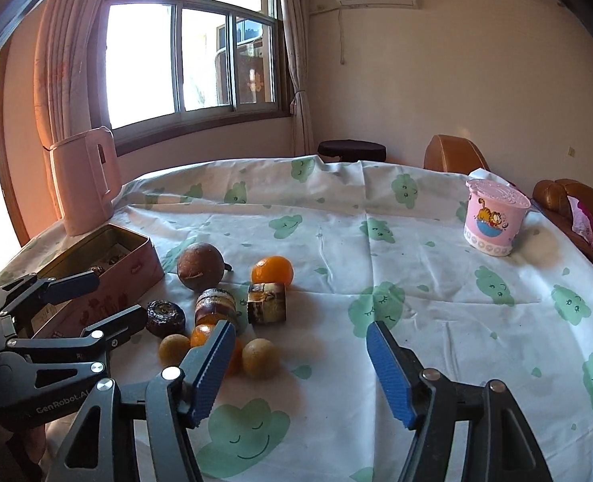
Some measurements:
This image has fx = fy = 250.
**Question:** How far apart are the surface at (280, 423) and the surface at (124, 359) in real space, point to point? Give it in cm. Leave out the unit.
**Answer:** 14.1

**Question:** What depth does the camera see the surface at (306, 107) at? Give it in cm. Leave out the unit.
**Answer:** 211.5

**Question:** From this vantage point, how far off is the surface at (324, 290)? Give it in cm. Leave out the unit.
**Answer:** 22.1

**Question:** Could you estimate how far the surface at (430, 79) is from the camera? Give it in cm. Leave out the unit.
**Answer:** 165.0

